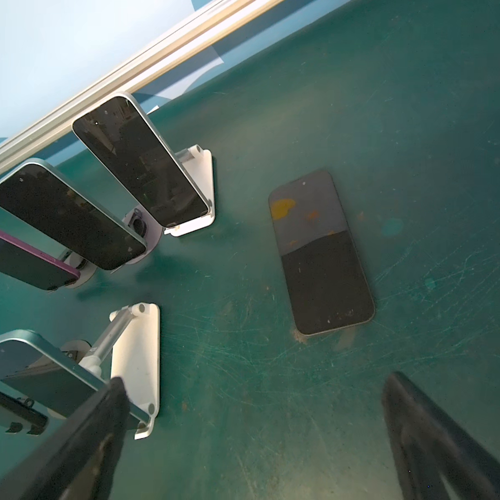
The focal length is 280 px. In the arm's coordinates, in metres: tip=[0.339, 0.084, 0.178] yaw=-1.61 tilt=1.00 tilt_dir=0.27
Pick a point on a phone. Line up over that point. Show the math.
Phone: pixel (321, 253)
Spot straight below the gripper: (333, 382)
Gap right in the picture ≈ 0.004 m
Gap up in the picture ≈ 0.102 m
Picture right, in the arm's axes = (cos(yaw), sin(yaw)) = (cos(-1.61), sin(-1.61)) = (-0.039, -0.999)
Picture up, in the arm's axes = (-sin(yaw), cos(yaw)) = (0.999, -0.039)
Move = gap right * picture right + gap up * picture up = 0.004 * (-0.039, -0.999) + 0.102 * (0.999, -0.039) = (0.102, -0.008) m
Goal = tip + move = (0.339, 0.084) + (0.102, -0.008) = (0.441, 0.076) m
Distance to move = sqrt(0.102^2 + (-0.008)^2) = 0.102 m
Already lined up (within 0.02 m)? 0.102 >= 0.02, so no
